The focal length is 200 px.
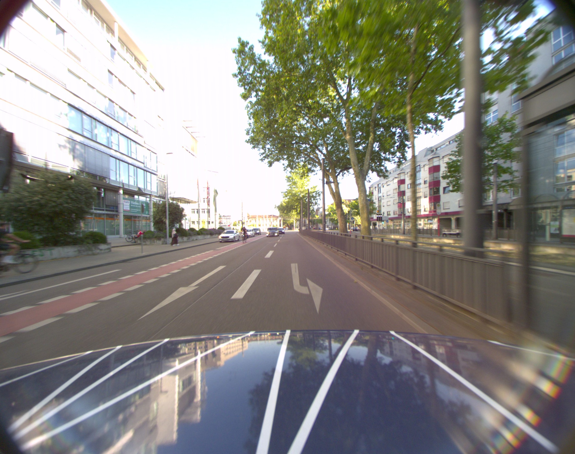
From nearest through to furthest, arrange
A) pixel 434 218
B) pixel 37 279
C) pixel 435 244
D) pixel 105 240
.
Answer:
pixel 37 279
pixel 105 240
pixel 435 244
pixel 434 218

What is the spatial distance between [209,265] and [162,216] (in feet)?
47.1

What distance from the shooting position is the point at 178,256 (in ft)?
43.6

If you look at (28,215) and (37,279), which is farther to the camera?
(28,215)

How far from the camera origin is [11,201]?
9.15 m

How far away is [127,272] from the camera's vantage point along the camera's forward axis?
848 cm

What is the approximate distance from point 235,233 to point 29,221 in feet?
52.7

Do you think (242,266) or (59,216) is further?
(59,216)

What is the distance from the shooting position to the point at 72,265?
9574 millimetres

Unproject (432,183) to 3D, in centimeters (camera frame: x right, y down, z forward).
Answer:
(2710, -869, 3814)

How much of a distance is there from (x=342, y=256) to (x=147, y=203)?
30.8m

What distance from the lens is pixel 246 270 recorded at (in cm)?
790

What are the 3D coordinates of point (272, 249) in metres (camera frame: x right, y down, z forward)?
(-1.16, 1.50, 15.05)

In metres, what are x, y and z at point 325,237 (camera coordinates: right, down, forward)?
(2.47, 0.54, 13.63)

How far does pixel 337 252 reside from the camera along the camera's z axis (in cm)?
1015

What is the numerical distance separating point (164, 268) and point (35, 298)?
155 inches

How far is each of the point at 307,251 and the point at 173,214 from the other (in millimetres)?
15843

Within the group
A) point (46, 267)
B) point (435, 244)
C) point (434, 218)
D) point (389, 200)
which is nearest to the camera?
point (46, 267)

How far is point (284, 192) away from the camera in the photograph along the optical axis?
44.1 m

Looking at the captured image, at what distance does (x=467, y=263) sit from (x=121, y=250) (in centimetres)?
1989

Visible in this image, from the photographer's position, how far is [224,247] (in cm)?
1817

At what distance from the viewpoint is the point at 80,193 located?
11.0 m

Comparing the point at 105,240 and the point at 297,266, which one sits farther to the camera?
the point at 105,240
